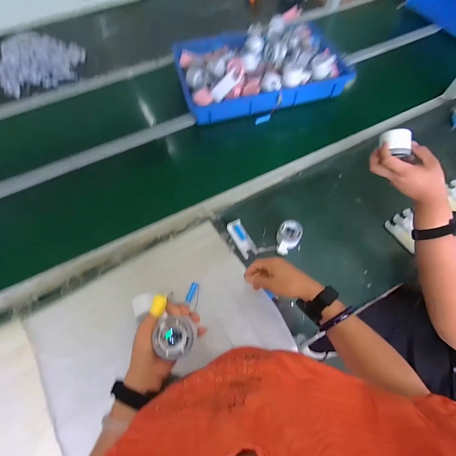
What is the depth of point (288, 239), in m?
0.662
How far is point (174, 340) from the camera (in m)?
0.369
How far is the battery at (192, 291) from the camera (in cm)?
63.3
